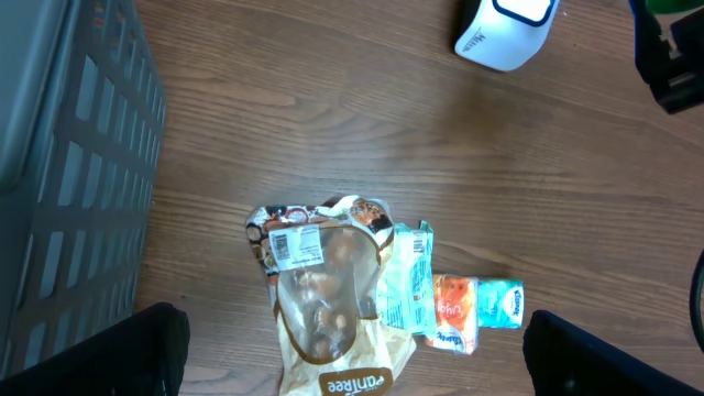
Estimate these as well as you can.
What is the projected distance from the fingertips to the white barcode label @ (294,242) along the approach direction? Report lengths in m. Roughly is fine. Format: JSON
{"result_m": 0.21}
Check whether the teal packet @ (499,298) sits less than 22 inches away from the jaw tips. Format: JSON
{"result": true}
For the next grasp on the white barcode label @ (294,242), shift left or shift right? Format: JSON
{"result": "left"}
